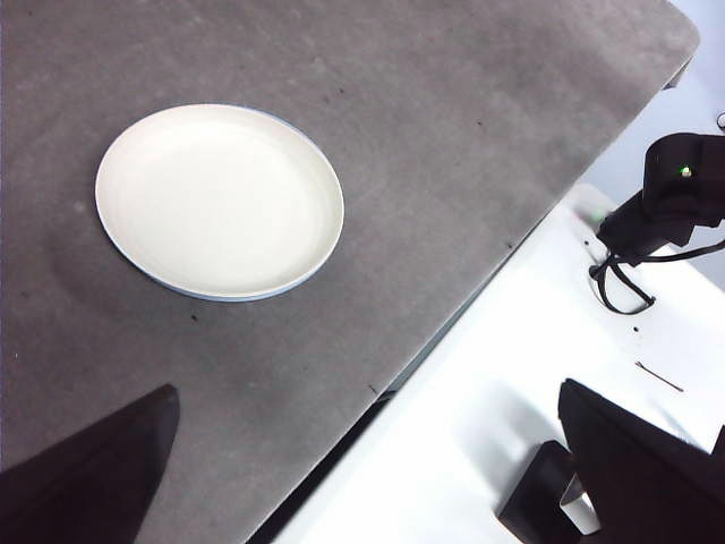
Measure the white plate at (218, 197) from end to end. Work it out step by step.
Physical size ~ 20.7 cm
Opposite edges: (96, 202), (342, 202)
Apparent size = 342 - 96 = 246 px
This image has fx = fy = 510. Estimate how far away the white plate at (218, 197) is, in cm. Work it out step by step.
Depth = focal length * physical size / apparent size = 510 * 20.7 / 246 = 42.9 cm
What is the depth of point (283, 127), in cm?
50.1
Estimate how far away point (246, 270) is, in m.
0.439
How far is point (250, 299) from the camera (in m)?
0.429
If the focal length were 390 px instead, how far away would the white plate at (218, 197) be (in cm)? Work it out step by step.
Depth = focal length * physical size / apparent size = 390 * 20.7 / 246 = 32.8 cm
